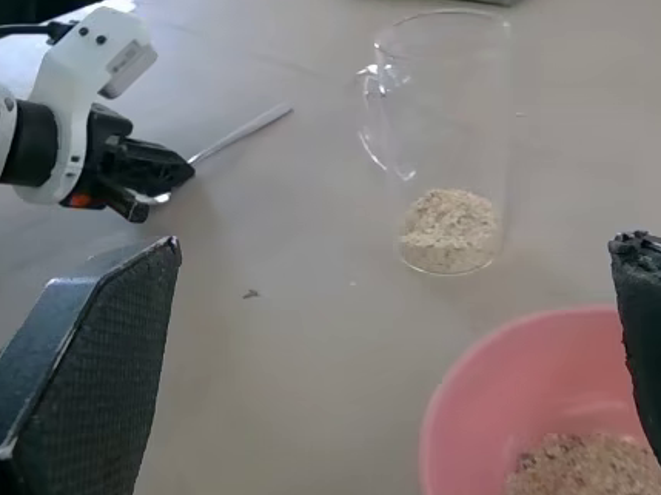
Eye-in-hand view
Guess how far the surface at <187, 131> is from the lens. Answer in cm. Roughly is fine. Just the number.
49
Tell me if the surface at <345, 289> is nearer to the camera than 13 cm.
No
Quick one: depth of the surface at <315, 227>, in cm? Roughly is fine. Just the number.
38
In the actual world, the surface at <187, 131> is how far from the surface at <174, 264>, in cm? Roughly is fine. Just the number.
41
